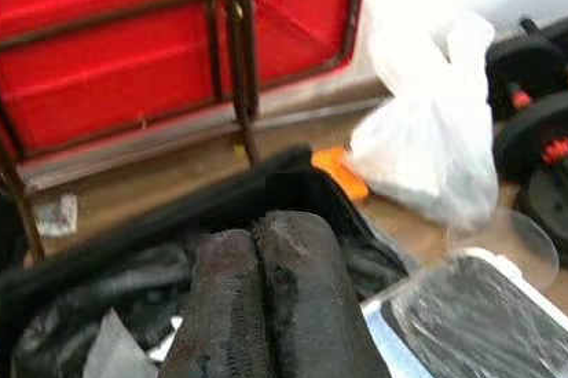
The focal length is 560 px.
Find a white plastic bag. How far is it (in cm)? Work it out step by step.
Location: (421, 150)
Opposite edges: (419, 35), (424, 215)
Size in the image = √((424 - 419)² + (215 - 35)²) = 180 px
True size ≈ 32.1 cm
Depth = focal length × true size / size in the image = 560 × 32.1 / 180 = 99.9 cm
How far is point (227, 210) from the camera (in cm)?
71.8
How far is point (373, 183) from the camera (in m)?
1.024
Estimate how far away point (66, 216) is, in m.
1.071
